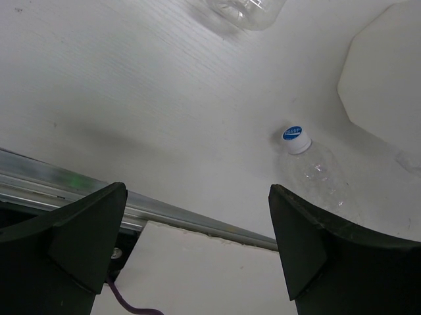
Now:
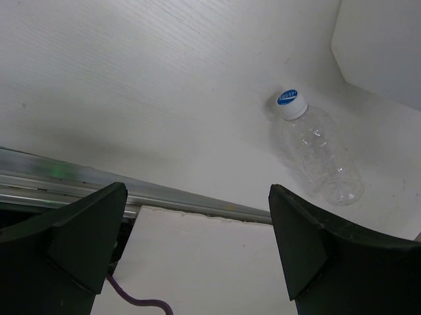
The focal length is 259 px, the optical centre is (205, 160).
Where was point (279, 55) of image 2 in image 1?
[287, 94]
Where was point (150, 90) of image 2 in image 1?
[166, 118]
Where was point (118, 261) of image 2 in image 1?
[120, 270]
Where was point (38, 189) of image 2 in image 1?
[57, 196]
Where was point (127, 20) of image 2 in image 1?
[151, 58]
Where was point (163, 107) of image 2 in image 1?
[176, 134]
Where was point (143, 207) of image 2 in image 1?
[148, 221]
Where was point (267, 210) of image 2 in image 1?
[267, 235]
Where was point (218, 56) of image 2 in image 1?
[229, 92]
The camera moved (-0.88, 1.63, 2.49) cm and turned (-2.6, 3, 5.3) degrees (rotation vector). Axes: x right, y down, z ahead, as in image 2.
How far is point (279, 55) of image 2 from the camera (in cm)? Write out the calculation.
In image 1: (287, 94)
Lens distortion: small
With the camera's turn undone = (287, 94) rotated by (2.6, -3, -5.3) degrees = (266, 76)
Disparity in y = 76 - 55 = 21 px
Pixels from centre = 76 - 160 = -84 px
Depth = (focal length * move down - pixels from centre * move ahead) / disparity = (259 * 1.63 - (-84) * 2.49) / 21 = (422.17 - (-209.16)) / 21 = 631.33 / 21 = 30.1 cm
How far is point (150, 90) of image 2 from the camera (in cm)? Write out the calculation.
In image 1: (166, 118)
Lens distortion: small
With the camera's turn undone = (166, 118) rotated by (2.6, -3, -5.3) degrees = (147, 110)
Disparity in y = 110 - 90 = 20 px
Pixels from centre = 110 - 160 = -50 px
Depth = (focal length * move down - pixels from centre * move ahead) / disparity = (259 * 1.63 - (-50) * 2.49) / 20 = (422.17 - (-124.5)) / 20 = 546.67 / 20 = 27.3 cm
